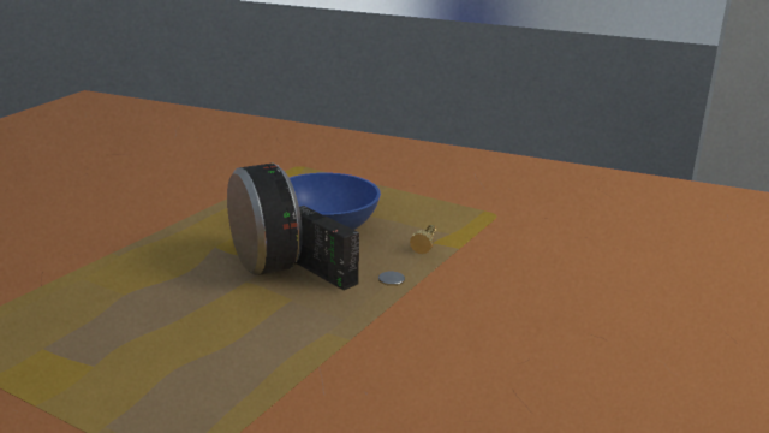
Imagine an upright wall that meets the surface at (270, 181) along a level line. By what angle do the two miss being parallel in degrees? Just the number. 65
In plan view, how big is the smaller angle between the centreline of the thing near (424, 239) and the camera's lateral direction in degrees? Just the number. 70
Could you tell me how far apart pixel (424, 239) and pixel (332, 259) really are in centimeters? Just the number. 9
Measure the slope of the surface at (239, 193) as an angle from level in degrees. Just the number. 90
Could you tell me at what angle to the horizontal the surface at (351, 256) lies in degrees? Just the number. 90
